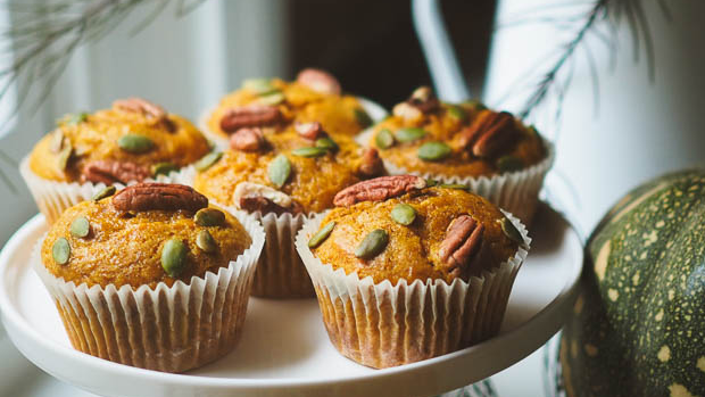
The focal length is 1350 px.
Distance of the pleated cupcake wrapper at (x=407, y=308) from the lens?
42.9 cm
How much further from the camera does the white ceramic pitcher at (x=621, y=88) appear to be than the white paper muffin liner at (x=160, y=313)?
14.7 cm
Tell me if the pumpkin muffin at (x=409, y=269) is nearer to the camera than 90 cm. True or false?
True
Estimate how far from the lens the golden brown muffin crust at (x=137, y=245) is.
43.2 cm
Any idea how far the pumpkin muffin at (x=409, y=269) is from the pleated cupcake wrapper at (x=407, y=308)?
1.3 cm
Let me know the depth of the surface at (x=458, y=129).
52.8 cm
